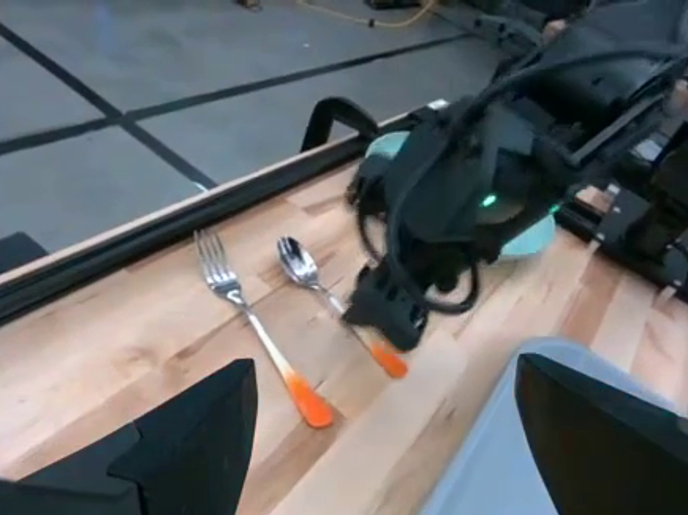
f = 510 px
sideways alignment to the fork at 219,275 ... Left 118mm
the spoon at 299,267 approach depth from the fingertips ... 366mm
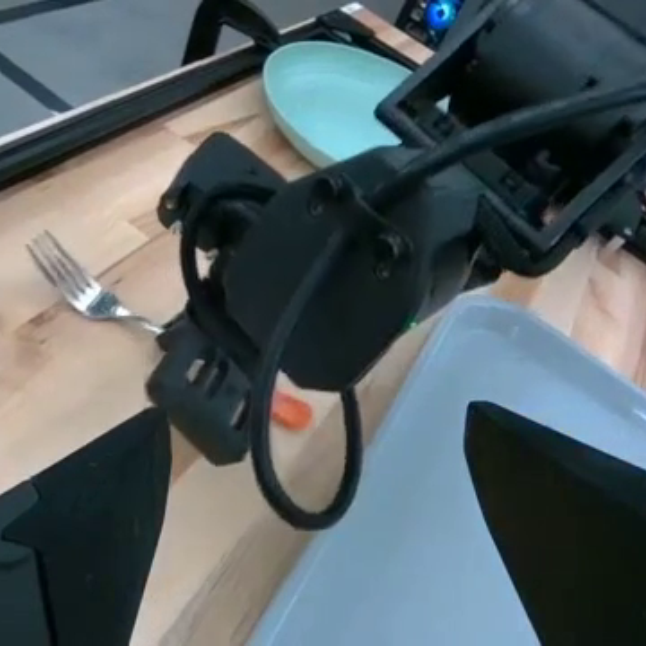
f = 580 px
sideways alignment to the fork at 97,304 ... Left 118mm
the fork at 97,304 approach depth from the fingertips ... 260mm
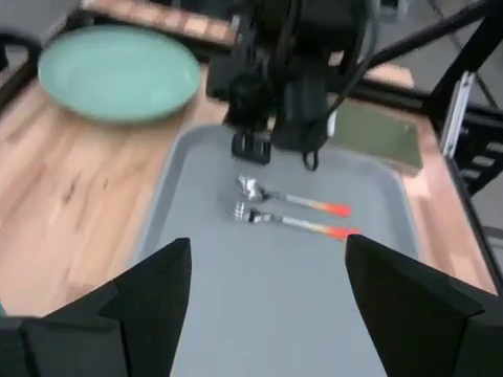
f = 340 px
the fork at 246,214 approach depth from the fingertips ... 322mm
